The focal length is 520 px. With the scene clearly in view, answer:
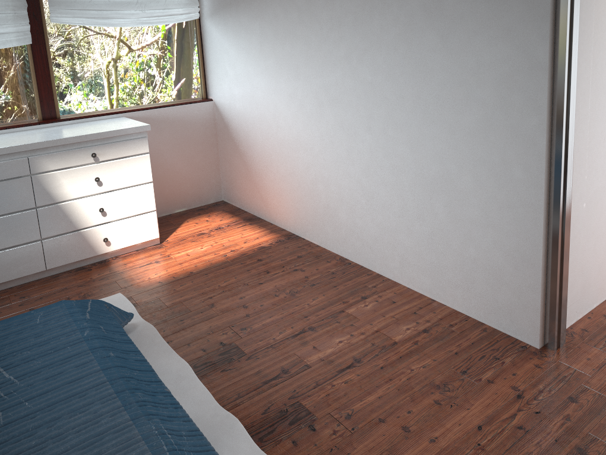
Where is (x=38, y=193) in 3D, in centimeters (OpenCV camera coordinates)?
(-164, -21, 323)

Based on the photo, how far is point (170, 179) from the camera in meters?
4.36

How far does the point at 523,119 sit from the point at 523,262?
65 cm

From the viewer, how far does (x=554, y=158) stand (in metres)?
2.14

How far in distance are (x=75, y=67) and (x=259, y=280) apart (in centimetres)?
217

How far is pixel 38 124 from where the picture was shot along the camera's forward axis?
12.0 ft

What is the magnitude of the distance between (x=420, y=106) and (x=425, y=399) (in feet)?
4.36

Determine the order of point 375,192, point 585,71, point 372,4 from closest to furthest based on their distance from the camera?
1. point 585,71
2. point 372,4
3. point 375,192

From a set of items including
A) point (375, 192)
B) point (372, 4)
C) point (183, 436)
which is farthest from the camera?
point (375, 192)

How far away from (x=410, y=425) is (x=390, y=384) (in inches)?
9.2

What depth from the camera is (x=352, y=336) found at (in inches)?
103

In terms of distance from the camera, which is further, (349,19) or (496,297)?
(349,19)

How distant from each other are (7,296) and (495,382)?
2739mm

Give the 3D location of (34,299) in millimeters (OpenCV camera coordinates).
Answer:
(-1580, 413, 3172)

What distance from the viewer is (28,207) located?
10.6 feet

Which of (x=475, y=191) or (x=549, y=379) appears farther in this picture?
(x=475, y=191)

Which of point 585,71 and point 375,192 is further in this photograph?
point 375,192

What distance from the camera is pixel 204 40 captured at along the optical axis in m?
4.26

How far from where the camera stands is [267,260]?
137 inches

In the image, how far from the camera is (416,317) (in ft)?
9.00

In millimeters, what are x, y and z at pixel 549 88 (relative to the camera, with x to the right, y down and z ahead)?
(1001, -555, 2036)

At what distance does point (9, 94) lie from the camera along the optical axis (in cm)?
358

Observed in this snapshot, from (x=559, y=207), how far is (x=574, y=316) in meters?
0.69
